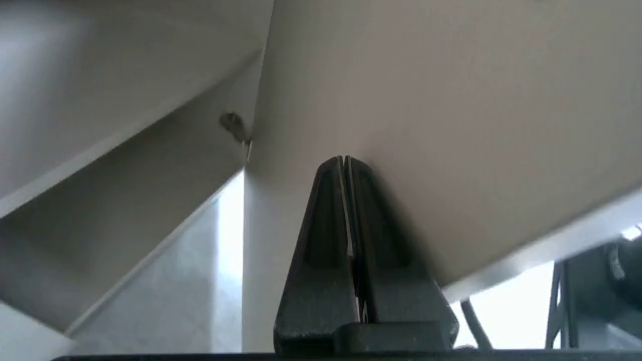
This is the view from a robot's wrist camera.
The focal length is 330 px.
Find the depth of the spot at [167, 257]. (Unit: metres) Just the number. 0.64
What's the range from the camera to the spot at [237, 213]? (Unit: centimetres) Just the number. 72
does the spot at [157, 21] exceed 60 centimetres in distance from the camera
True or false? false
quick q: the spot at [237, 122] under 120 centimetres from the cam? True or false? true
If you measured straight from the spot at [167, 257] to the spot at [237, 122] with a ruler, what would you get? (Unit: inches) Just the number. 12
